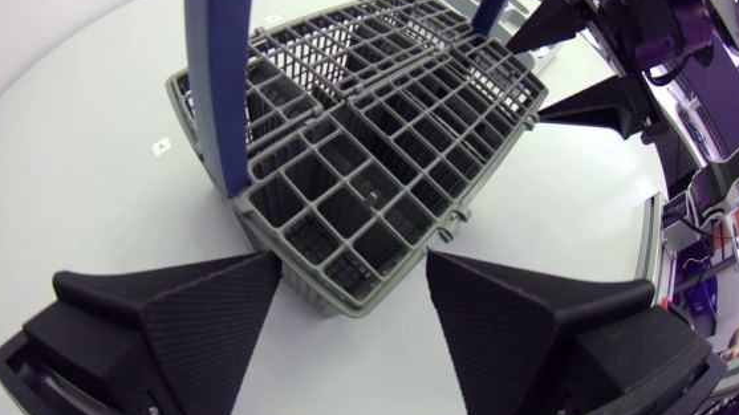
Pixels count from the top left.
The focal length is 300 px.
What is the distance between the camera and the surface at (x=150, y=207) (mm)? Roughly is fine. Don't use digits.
Two hundred five millimetres

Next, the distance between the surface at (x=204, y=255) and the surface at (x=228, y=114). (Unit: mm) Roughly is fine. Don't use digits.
One hundred sixty millimetres

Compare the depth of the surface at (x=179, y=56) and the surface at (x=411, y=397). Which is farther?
The surface at (x=179, y=56)

